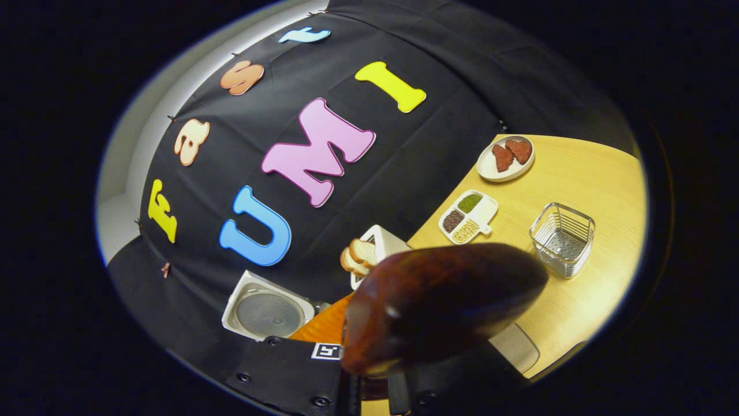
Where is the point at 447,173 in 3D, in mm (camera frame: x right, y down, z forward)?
(308, -174, 679)

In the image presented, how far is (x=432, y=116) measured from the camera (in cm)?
60.6

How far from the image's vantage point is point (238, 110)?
0.49 m

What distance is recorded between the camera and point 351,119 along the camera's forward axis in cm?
57.5

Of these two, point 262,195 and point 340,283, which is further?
point 340,283

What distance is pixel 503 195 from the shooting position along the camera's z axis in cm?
38.4

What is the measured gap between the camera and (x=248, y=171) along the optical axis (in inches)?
22.66

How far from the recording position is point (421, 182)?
67.4 centimetres

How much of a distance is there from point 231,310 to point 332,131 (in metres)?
0.70

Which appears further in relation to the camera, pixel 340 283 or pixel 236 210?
pixel 340 283

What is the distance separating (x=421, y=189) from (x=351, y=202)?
0.27 metres

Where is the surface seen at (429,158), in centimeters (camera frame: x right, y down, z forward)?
(22.3, -23.1, 65.2)

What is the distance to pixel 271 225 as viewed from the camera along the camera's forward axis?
0.65 m

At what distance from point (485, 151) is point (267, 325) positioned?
90.8 centimetres

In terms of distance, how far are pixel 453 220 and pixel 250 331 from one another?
2.362 feet

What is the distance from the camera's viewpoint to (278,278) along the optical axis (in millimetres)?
698

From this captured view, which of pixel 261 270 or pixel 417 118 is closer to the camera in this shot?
pixel 417 118

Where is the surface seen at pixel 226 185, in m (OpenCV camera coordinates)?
(-0.581, -0.123, 0.572)

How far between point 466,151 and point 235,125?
96.0cm

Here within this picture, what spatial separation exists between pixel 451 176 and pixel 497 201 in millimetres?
322

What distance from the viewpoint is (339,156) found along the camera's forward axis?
0.61 m
